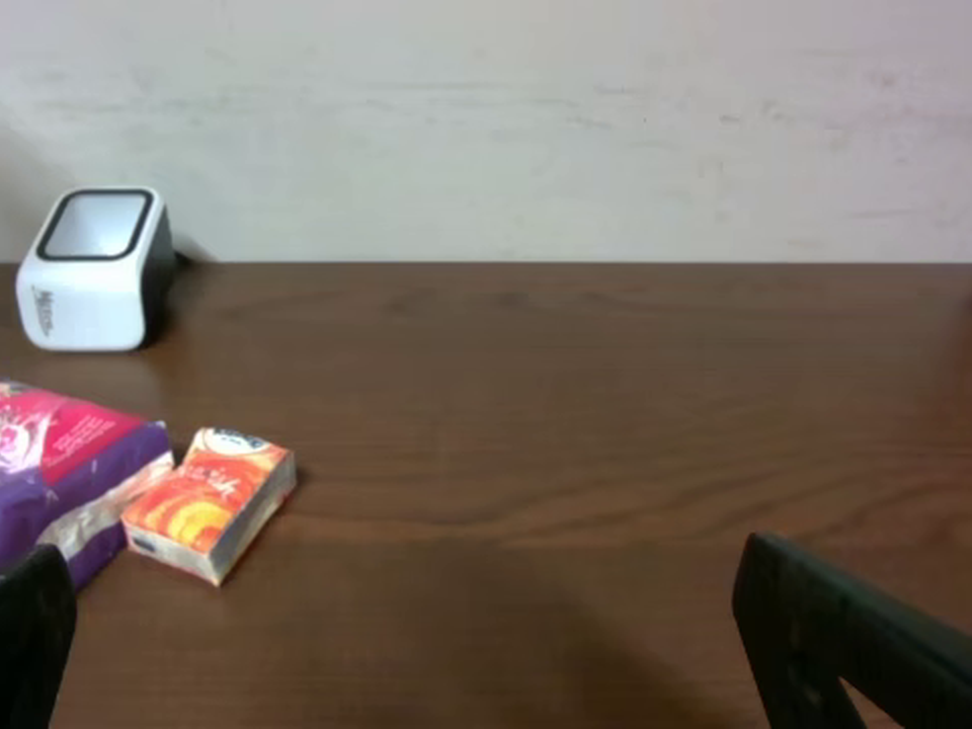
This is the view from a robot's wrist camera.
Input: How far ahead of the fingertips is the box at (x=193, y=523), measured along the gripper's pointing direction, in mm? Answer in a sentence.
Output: Looking down the gripper's axis, the fingertips are behind the box at (x=193, y=523) by 163 mm.
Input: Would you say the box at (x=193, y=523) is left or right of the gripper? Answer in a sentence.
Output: To reach the box at (x=193, y=523), the hand has to go left.
